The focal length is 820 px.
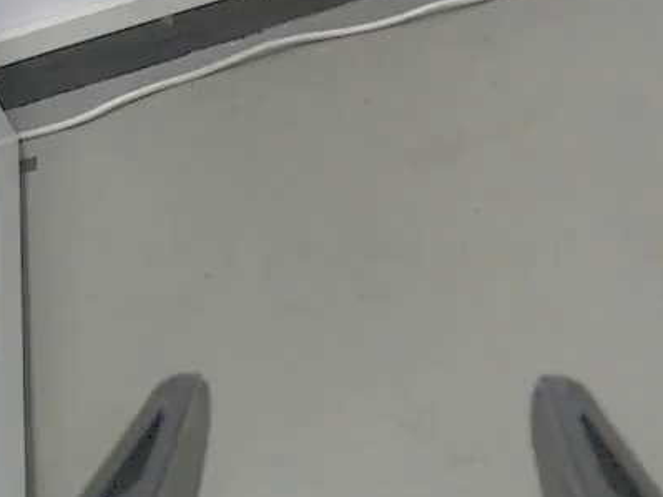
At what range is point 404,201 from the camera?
639 millimetres

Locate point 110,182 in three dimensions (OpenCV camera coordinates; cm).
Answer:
(-19.2, -5.7, 71.9)

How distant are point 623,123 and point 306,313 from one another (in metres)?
0.302

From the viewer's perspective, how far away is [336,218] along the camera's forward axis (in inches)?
25.13

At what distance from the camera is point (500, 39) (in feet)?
2.498

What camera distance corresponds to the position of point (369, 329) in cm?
55.8

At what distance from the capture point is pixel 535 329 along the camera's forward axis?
536 mm

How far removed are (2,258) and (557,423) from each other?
593 mm

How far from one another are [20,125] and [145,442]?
774 mm

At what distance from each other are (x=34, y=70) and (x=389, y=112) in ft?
1.119

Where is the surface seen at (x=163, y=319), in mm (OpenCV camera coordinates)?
(-124, 52, 595)

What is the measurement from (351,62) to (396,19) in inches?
2.91

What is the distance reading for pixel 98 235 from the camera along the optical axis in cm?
67.2

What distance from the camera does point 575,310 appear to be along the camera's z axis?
542 millimetres

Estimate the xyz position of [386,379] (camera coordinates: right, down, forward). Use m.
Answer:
(0.035, 0.086, 0.527)

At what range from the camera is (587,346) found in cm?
52.0

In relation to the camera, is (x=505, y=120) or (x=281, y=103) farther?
(x=281, y=103)

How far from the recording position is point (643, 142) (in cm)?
64.2

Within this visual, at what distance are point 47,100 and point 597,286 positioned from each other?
552 mm
